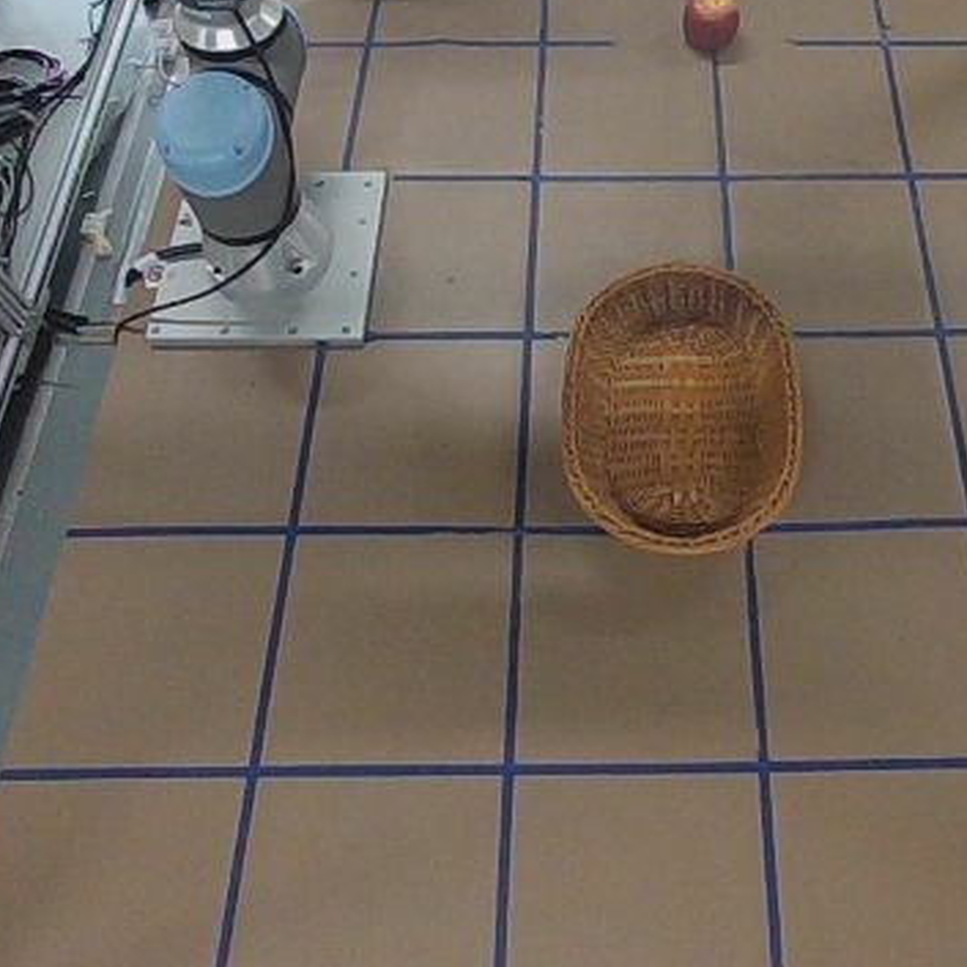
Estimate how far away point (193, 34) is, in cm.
105.9
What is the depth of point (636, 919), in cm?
88.5
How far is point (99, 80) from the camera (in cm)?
230.0
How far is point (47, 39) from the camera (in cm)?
237.0
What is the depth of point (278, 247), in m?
1.14
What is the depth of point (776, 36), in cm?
142.9
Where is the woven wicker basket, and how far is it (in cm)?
(683, 417), 110.6 cm
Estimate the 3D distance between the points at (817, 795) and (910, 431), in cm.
40.1
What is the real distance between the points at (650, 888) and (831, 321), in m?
0.64
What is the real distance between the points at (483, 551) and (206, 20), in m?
0.62
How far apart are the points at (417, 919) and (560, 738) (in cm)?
19.4
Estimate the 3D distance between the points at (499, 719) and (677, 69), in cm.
89.3
